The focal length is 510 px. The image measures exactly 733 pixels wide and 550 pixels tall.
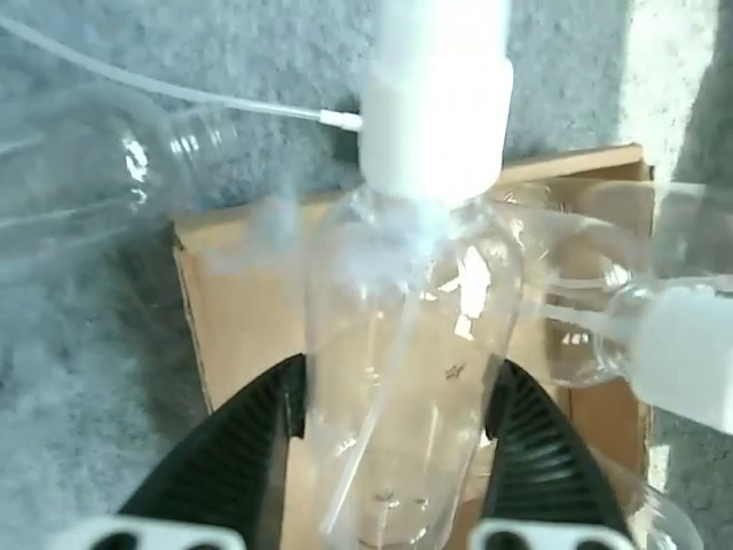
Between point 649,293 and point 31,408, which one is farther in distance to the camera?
point 31,408

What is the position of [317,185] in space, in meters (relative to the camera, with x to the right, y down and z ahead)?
(-0.021, -0.031, 0.178)

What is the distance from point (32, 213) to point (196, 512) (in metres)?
0.115

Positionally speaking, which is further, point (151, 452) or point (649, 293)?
point (151, 452)

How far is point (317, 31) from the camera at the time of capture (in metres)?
0.167

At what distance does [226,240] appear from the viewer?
0.428 feet

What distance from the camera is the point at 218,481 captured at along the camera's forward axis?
0.086 meters

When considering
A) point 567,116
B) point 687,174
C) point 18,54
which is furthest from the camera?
point 687,174

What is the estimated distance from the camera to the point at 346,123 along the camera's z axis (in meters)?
0.165

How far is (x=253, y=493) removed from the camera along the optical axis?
0.284 feet

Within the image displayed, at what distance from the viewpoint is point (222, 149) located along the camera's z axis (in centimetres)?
16.5

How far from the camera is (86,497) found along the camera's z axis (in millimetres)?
173

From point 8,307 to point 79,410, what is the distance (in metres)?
0.039

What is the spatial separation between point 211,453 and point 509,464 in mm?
53

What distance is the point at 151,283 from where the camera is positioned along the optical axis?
166 mm

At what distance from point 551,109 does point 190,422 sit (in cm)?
17.9

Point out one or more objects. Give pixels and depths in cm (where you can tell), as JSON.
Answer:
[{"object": "cardboard box", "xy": [242, 308], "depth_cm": 17.6}, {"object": "clear bottle", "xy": [401, 308]}]

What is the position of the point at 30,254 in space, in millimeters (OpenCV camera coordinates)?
(-103, -6, 152)
